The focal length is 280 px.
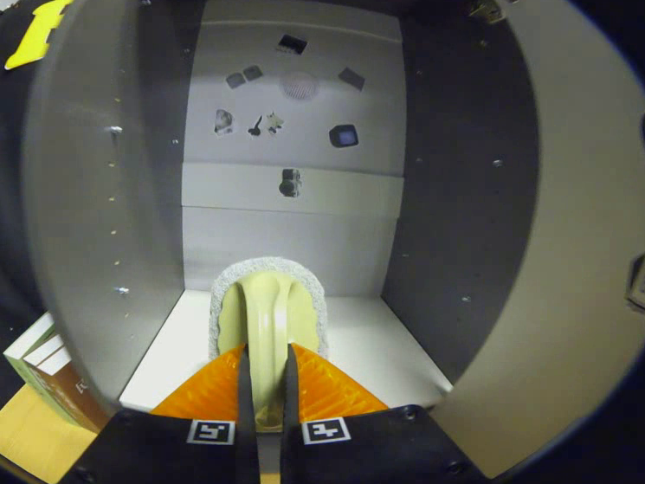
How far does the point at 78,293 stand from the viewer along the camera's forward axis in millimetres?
141

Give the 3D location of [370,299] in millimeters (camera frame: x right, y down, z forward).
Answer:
(84, 112, 476)

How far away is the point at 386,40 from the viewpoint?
1.220ft

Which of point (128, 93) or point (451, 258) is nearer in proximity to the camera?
point (128, 93)

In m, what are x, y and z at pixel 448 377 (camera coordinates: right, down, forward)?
(0.163, 0.188, 0.285)

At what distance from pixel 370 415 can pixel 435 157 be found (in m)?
0.37

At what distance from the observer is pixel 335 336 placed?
1.167 ft

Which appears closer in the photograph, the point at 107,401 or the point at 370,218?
the point at 107,401

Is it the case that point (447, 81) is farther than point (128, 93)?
Yes

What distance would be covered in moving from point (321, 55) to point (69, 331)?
20.13 inches

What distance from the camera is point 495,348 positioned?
0.21 m

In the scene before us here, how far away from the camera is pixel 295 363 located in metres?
0.12

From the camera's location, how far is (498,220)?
0.25 metres

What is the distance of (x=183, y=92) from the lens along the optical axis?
31.4 cm

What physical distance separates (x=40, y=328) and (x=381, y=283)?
0.60m

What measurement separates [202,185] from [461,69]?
0.41 metres

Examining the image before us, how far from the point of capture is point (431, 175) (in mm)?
372

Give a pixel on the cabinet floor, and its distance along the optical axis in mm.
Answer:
(376,355), 323 mm
